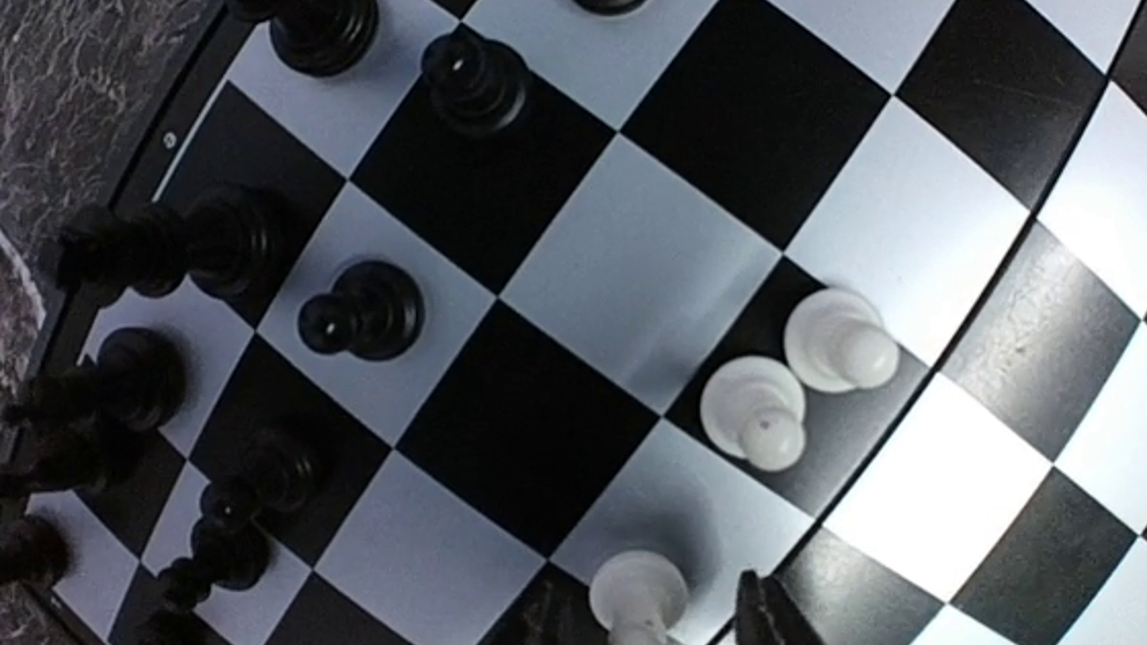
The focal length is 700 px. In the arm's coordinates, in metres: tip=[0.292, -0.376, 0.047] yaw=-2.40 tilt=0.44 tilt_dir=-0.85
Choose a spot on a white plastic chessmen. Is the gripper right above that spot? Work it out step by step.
White plastic chessmen: at (640, 588)
Going straight down, the gripper lands at: (654, 610)
Gap right in the image: about -0.001 m
Gap up in the image: about 0.000 m
Image right, in the arm's axes = (cos(yaw), sin(yaw)) = (cos(-2.40), sin(-2.40)) = (-0.737, -0.675)
Image up, in the arm's axes = (-sin(yaw), cos(yaw)) = (0.675, -0.737)
Move = gap right * image right + gap up * image up = -0.001 * (-0.737, -0.675) + 0.000 * (0.675, -0.737) = (0.001, 0.001) m
Goal = tip + move = (0.292, -0.376) + (0.001, 0.001) = (0.293, -0.375) m
Length of the move = sqrt(0.001^2 + 0.001^2) = 0.001 m
Lined up (within 0.02 m)? 0.001 < 0.02, so yes
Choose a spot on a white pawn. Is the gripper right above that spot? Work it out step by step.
White pawn: at (840, 349)
Going straight down, the gripper lands at: (654, 610)
Gap right in the image: about 0.028 m
Gap up in the image: about 0.038 m
Image right, in the arm's axes = (cos(yaw), sin(yaw)) = (cos(-2.40), sin(-2.40)) = (-0.737, -0.675)
Image up, in the arm's axes = (-sin(yaw), cos(yaw)) = (0.675, -0.737)
Move = gap right * image right + gap up * image up = 0.028 * (-0.737, -0.675) + 0.038 * (0.675, -0.737) = (0.005, -0.047) m
Goal = tip + move = (0.292, -0.376) + (0.005, -0.047) = (0.297, -0.423) m
Length of the move = sqrt(0.005^2 + (-0.047)^2) = 0.047 m
Lined up (within 0.02 m)? 0.047 >= 0.02, so no
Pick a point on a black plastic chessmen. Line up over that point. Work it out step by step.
Black plastic chessmen: at (320, 9)
Going straight down, the gripper lands at: (654, 610)
Gap right in the image: about -0.049 m
Gap up in the image: about 0.090 m
Image right, in the arm's axes = (cos(yaw), sin(yaw)) = (cos(-2.40), sin(-2.40)) = (-0.737, -0.675)
Image up, in the arm's axes = (-sin(yaw), cos(yaw)) = (0.675, -0.737)
Move = gap right * image right + gap up * image up = -0.049 * (-0.737, -0.675) + 0.090 * (0.675, -0.737) = (0.097, -0.033) m
Goal = tip + move = (0.292, -0.376) + (0.097, -0.033) = (0.389, -0.409) m
Length of the move = sqrt(0.097^2 + (-0.033)^2) = 0.102 m
Lined up to begin with (within 0.02 m)? 0.102 >= 0.02, so no
